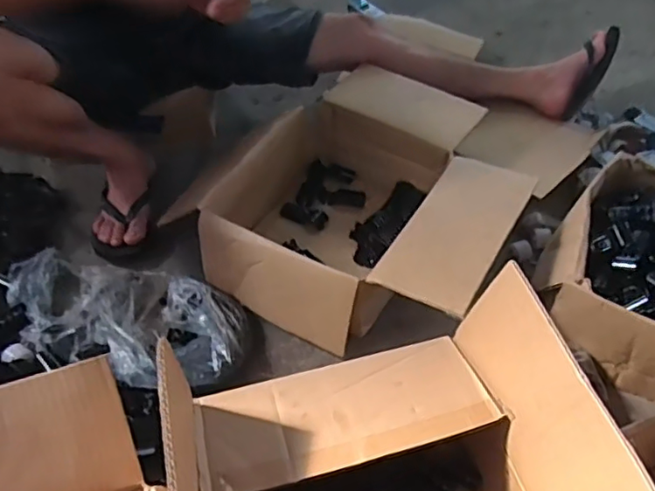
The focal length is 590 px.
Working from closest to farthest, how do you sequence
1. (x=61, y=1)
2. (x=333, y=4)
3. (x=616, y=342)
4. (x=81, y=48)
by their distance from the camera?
(x=616, y=342), (x=61, y=1), (x=81, y=48), (x=333, y=4)

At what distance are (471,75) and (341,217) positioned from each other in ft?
1.31

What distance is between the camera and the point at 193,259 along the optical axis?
922mm

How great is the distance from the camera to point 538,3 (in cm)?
149.0

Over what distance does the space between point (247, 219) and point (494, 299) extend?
0.46 m

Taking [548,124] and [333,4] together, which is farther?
[333,4]

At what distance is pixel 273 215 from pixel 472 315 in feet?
1.52

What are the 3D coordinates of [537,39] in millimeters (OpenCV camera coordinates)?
(502, -492, 1385)

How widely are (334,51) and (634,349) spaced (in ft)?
2.37

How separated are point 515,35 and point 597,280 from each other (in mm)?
845

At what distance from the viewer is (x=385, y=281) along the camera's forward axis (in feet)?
2.44

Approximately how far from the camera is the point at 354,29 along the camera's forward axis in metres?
1.08

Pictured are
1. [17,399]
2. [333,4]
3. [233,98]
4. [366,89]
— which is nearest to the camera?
[17,399]

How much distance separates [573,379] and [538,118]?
2.257 ft

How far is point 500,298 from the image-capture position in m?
0.61

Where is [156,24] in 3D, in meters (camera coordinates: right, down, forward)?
(-0.283, -0.368, 0.990)

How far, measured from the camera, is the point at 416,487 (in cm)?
67.6

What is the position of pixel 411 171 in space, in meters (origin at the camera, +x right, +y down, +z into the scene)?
(0.146, -0.128, 1.014)

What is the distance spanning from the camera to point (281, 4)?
155.3 cm

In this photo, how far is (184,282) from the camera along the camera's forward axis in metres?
0.87

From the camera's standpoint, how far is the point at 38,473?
0.58 m

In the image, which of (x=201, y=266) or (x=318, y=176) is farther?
(x=318, y=176)

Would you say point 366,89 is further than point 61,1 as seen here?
Yes
